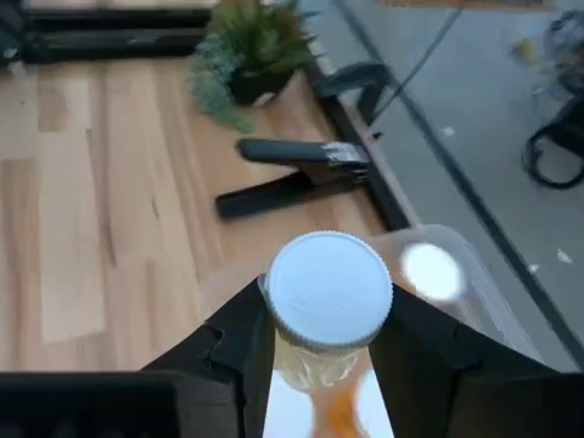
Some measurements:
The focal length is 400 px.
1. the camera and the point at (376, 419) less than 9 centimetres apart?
No.
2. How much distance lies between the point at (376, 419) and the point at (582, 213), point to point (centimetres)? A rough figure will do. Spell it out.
One hundred ninety-one centimetres.
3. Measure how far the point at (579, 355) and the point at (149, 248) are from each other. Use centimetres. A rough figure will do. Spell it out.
One hundred fifty-two centimetres.
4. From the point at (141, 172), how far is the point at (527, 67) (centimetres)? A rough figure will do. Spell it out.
Two hundred sixty-two centimetres.
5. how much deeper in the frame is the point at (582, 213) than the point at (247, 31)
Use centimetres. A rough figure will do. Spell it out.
One hundred thirty-three centimetres.
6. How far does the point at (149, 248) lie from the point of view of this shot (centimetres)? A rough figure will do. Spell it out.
Thirty-two centimetres.
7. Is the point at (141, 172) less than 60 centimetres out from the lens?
Yes.
